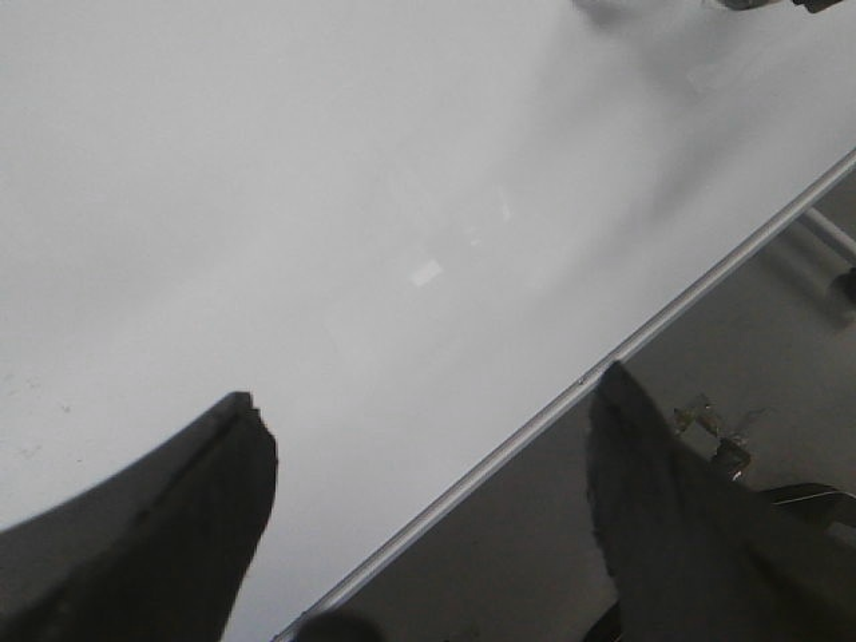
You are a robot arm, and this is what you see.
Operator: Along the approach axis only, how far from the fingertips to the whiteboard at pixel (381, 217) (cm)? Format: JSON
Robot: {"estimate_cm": 22.8}
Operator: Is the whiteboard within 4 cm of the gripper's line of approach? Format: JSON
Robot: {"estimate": true}
